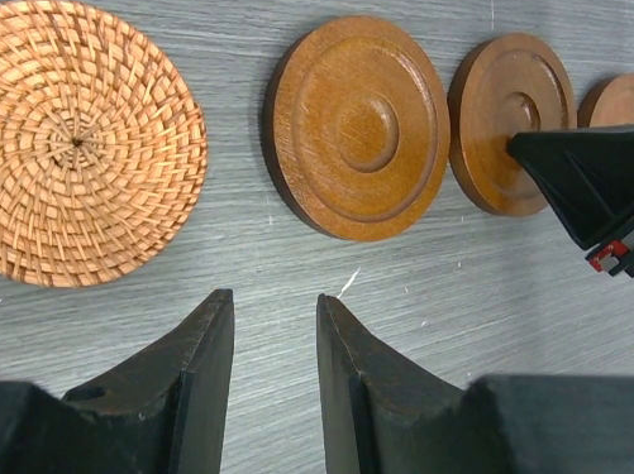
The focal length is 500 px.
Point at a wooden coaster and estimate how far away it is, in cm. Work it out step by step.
Pixel: (357, 110)
Edge pixels: (356, 17), (356, 239)
Size in the image = 239 - 17 = 222 px
Real size ≈ 10.6 cm
Distance = focal length · real size / size in the image = 500 · 10.6 / 222 = 23.9 cm
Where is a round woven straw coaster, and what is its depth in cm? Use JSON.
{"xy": [53, 133], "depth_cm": 18.3}
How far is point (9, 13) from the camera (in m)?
0.173
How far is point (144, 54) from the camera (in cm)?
19.6
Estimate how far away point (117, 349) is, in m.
0.205
